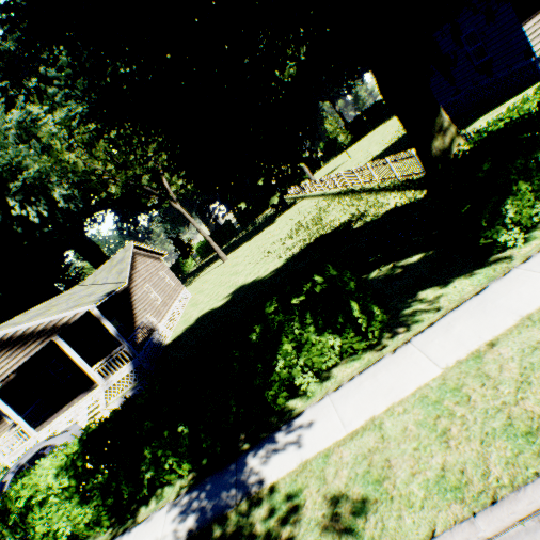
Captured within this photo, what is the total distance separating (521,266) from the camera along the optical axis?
623 cm

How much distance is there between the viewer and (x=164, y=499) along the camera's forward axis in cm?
681

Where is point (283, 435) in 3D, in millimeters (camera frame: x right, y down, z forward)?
(241, 3122, 6248)

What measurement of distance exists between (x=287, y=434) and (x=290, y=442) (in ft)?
0.76

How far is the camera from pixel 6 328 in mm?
15810

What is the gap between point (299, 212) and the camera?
102 feet

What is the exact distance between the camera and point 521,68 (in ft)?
54.4

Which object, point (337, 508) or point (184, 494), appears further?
point (184, 494)

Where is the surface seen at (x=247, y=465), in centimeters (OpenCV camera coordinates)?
(-44, 367, 615)

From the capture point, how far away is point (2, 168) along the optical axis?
2780cm

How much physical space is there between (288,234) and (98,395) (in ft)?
52.9

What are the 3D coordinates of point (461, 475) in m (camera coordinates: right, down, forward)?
(2.12, 2.29, 3.80)

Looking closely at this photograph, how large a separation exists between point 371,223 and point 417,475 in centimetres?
1140

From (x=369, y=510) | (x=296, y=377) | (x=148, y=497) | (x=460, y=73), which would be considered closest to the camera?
(x=369, y=510)

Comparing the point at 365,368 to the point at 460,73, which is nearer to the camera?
the point at 365,368

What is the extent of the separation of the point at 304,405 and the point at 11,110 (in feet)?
144

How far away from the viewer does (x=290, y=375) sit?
6825 millimetres

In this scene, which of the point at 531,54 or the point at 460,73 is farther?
the point at 460,73

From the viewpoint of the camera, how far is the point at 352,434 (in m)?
5.24

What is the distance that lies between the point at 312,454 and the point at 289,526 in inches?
44.5

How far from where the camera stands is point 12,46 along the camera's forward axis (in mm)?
34228

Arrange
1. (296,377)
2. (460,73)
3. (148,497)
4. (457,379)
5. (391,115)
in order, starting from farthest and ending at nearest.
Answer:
(391,115)
(460,73)
(148,497)
(296,377)
(457,379)

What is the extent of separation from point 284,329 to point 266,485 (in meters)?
2.72
